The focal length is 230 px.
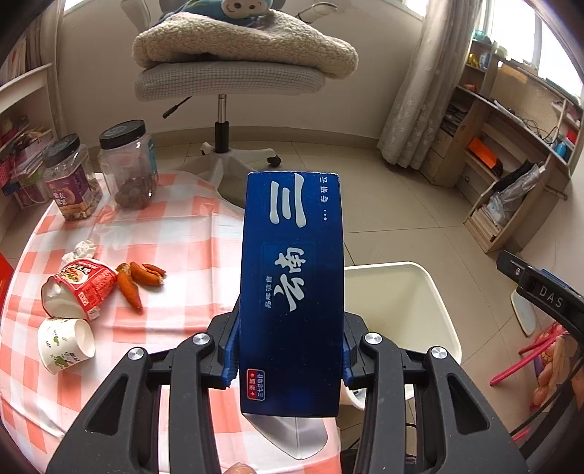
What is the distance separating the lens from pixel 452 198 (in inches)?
47.47

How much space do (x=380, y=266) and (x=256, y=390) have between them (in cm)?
33.7

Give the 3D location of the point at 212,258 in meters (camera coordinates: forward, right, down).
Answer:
(0.326, -0.112, 0.025)

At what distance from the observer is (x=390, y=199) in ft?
3.330

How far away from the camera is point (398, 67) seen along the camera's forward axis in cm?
94.8

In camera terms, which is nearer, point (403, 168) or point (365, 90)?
point (365, 90)

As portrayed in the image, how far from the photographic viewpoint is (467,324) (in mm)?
593

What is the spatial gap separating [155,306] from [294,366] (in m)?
0.263

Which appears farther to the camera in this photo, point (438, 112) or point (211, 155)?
point (438, 112)

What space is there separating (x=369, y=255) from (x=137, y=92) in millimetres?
830

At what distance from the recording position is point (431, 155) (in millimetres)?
1190

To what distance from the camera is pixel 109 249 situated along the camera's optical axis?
0.985 feet

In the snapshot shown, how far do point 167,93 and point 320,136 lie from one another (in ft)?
3.643

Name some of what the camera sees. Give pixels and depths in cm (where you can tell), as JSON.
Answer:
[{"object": "table", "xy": [190, 233], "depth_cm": 35.3}, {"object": "red cup", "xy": [79, 288]}, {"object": "crumpled tissue", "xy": [83, 249]}, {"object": "white paper cup", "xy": [66, 345]}]

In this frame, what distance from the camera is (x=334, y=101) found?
112.3 cm

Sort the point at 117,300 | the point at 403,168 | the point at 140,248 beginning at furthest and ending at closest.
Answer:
the point at 403,168 > the point at 140,248 > the point at 117,300

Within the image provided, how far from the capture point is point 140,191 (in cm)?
36.3

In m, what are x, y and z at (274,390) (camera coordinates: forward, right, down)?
(0.076, -0.005, 0.060)
